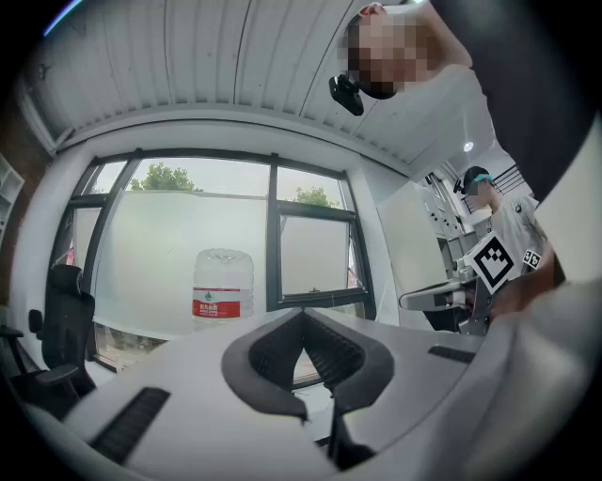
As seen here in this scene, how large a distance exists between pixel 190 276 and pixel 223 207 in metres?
0.627

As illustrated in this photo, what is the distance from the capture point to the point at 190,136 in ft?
3.354

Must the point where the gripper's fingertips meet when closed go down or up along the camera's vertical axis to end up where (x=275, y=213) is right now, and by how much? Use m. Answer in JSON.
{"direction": "up", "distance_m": 0.278}

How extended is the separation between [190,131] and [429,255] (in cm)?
230.1

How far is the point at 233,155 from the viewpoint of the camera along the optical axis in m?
1.305

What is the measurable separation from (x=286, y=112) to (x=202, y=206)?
4.227 ft

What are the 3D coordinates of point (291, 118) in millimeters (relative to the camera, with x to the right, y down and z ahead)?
(-103, -1238, 1179)

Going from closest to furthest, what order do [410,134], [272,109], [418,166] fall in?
1. [272,109]
2. [410,134]
3. [418,166]

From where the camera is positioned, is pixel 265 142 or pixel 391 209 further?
pixel 265 142

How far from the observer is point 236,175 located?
1284mm

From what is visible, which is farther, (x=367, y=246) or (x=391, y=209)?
(x=367, y=246)

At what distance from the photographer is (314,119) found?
51.28 inches

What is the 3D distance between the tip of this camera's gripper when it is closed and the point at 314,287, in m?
1.191

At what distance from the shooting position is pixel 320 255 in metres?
1.332

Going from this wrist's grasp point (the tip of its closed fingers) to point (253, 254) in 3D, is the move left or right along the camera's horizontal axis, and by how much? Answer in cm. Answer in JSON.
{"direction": "left", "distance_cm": 38.6}

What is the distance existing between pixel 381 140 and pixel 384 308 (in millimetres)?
2031

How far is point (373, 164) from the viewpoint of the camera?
5.209 ft

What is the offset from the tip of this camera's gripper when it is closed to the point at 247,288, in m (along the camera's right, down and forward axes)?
(-0.218, 0.139, 0.414)

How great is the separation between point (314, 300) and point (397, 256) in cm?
75.5

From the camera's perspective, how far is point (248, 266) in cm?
55.8

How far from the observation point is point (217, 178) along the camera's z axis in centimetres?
120.8

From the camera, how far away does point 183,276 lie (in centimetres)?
86.1

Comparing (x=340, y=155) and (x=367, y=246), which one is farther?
(x=340, y=155)

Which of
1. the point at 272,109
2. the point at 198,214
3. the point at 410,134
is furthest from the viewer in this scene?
the point at 410,134

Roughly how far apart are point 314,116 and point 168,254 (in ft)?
6.352

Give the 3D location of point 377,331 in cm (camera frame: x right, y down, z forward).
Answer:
(4.1, 4.9, 6.2)

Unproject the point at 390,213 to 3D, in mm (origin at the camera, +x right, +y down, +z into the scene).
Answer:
(773, -230, 1096)
